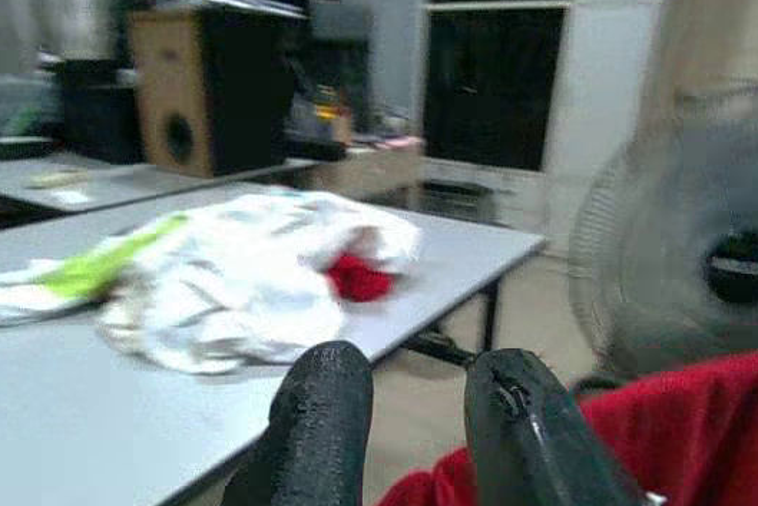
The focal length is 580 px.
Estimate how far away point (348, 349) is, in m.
0.096
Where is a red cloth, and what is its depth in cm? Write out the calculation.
Pixel: (357, 281)
Endpoints: (331, 267), (381, 294)
Span in the image = sqrt((381 - 331)^2 + (294 - 267)^2) = 57 px
True span ≈ 6.8 cm
Depth = focal length * true span / span in the image = 580 * 6.8 / 57 = 69.2 cm
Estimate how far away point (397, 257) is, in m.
0.699
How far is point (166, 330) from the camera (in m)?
0.534
